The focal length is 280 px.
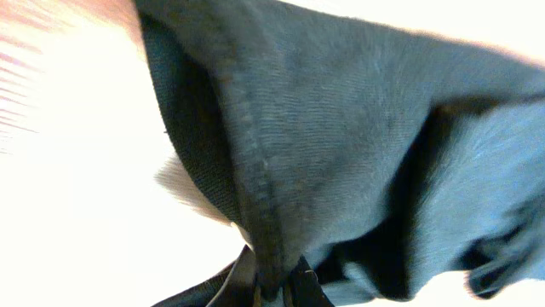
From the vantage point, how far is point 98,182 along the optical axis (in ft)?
0.429

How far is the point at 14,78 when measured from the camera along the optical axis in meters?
0.101

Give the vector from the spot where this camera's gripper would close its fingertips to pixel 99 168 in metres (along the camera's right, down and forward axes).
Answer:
(-0.080, -0.027, 0.032)

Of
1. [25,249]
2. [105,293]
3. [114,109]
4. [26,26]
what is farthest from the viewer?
[105,293]

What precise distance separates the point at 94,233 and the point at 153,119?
0.074 metres

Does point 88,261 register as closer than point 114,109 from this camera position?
No

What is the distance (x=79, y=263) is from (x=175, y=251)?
2.01 inches

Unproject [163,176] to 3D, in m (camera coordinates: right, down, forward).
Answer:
(-0.055, 0.011, 0.138)

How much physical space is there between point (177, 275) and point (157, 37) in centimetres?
14.6

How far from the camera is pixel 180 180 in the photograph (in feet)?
0.466

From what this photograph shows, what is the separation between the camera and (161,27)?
10.0cm

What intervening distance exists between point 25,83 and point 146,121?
0.043m

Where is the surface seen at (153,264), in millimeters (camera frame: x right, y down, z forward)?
(-73, 68, 168)

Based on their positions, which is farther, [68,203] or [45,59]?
[68,203]

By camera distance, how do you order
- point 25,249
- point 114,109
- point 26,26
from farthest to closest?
1. point 25,249
2. point 114,109
3. point 26,26

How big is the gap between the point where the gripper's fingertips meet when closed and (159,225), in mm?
86

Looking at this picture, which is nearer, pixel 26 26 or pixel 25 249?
pixel 26 26

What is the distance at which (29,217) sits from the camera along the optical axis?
5.14 inches

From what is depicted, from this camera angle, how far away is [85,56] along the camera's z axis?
103mm

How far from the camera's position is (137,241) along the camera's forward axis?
0.156 meters

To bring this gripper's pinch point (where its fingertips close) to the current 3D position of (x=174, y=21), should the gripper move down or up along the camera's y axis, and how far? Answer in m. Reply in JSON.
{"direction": "up", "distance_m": 0.081}

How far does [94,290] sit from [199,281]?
0.062 metres

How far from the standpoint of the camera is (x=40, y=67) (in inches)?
3.98

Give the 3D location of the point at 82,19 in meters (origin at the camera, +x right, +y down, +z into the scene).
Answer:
(-0.068, -0.048, 0.097)

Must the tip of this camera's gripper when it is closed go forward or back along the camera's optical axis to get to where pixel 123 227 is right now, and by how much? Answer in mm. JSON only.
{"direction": "forward", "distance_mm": 53}

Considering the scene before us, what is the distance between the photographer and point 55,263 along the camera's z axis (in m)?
0.149

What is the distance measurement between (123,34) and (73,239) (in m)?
0.109
